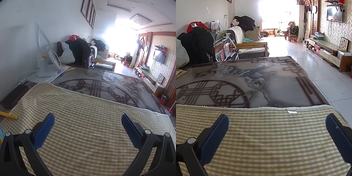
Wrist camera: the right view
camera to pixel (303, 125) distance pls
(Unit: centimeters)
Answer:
26.3
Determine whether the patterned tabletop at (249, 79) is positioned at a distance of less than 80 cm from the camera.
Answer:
yep
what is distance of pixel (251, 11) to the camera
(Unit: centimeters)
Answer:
306.0
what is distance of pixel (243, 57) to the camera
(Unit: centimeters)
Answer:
189.7
